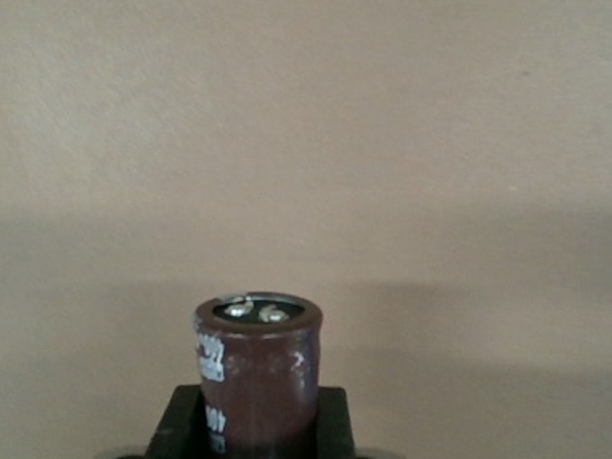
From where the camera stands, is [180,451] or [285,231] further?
[285,231]

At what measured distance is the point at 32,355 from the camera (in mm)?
241

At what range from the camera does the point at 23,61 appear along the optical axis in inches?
9.06

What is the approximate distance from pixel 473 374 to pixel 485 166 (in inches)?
2.94

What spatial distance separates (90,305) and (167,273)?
33mm

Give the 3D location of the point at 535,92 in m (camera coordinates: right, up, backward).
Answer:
(0.079, 0.047, -0.213)

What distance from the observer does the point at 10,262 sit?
0.238 meters

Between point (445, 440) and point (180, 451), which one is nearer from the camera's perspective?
point (180, 451)

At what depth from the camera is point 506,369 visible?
0.734ft

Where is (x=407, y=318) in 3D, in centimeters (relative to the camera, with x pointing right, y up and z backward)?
(3.6, -3.2, -22.5)

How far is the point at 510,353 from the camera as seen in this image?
0.223 m

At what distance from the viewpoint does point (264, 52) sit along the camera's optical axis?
0.725 feet

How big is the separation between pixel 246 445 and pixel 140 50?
151mm

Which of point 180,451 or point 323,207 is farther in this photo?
point 323,207

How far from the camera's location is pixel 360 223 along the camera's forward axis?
224 mm

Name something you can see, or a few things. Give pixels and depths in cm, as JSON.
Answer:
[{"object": "capacitor", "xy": [256, 434], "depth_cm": 13.6}]

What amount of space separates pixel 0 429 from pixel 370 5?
215 mm

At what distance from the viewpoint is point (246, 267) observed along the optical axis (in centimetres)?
22.9
